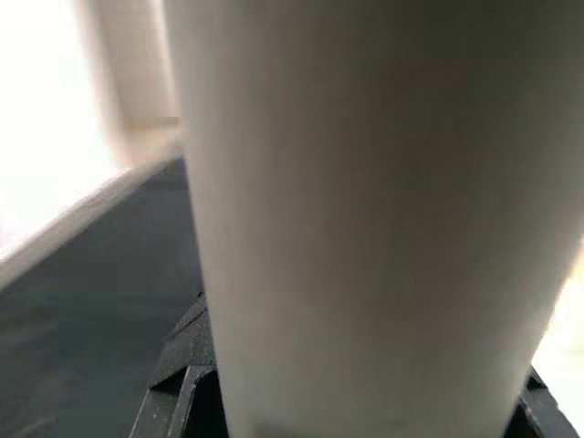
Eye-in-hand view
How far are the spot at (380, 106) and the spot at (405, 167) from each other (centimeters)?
0.7cm
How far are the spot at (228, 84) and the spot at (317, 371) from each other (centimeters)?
4.2cm
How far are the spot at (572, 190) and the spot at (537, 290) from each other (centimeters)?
1.5cm
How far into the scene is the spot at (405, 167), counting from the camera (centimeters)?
4.0cm
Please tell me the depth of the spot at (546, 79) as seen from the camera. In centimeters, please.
3.7cm
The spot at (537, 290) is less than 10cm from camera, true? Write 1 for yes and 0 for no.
1
